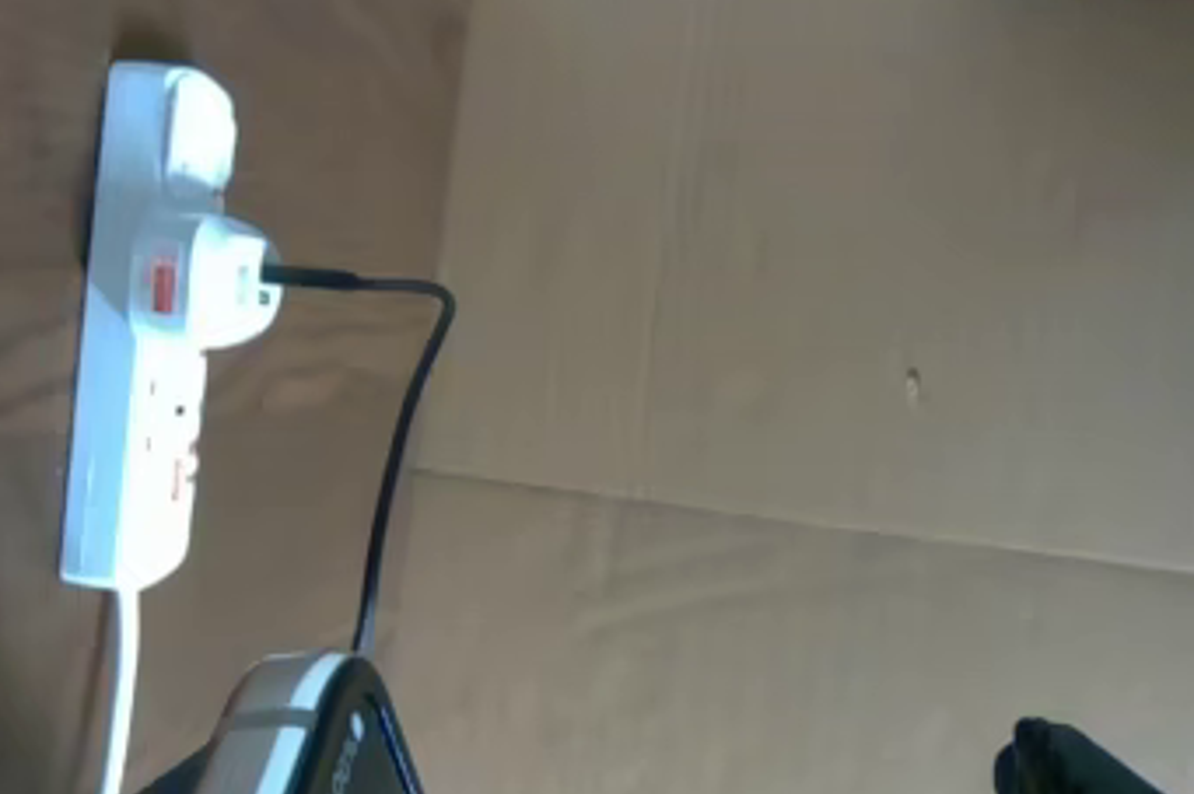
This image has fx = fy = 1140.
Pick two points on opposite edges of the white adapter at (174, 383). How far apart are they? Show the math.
Actual size ≈ 20.6 cm
Endpoints: (156, 578), (204, 73)
Size in the image = sqrt((204 - 156)^2 + (578 - 73)^2) = 507 px
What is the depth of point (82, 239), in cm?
43.3
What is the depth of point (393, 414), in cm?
80.6
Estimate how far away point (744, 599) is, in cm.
82.3
